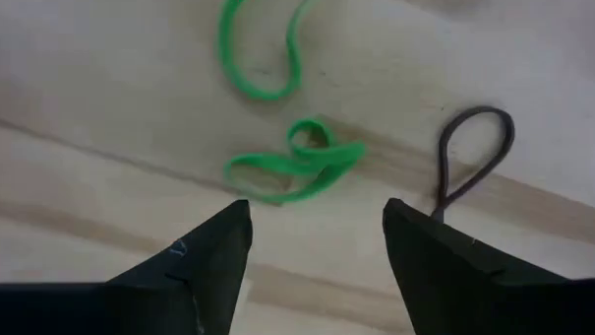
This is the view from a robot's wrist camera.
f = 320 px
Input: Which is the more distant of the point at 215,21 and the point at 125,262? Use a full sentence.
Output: Between the point at 125,262 and the point at 215,21, the one that lies farther from the camera is the point at 125,262.
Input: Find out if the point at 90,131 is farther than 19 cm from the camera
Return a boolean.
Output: false
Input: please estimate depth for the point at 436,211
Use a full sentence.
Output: Along the camera's viewing axis, the point at 436,211 is 13.7 cm out.
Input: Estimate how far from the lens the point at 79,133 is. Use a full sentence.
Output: The camera sees the point at 79,133 at a depth of 11.9 cm.
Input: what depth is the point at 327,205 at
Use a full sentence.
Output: The point at 327,205 appears at a camera distance of 13.6 cm.
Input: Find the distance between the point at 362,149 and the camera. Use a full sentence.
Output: The range from the camera to the point at 362,149 is 12.5 cm.
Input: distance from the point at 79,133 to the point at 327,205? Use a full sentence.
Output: The point at 327,205 lies at a distance from the point at 79,133 of about 10.1 cm.
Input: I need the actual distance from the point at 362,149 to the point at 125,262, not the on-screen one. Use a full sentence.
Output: The real-world distance between the point at 362,149 and the point at 125,262 is approximately 11.9 cm.
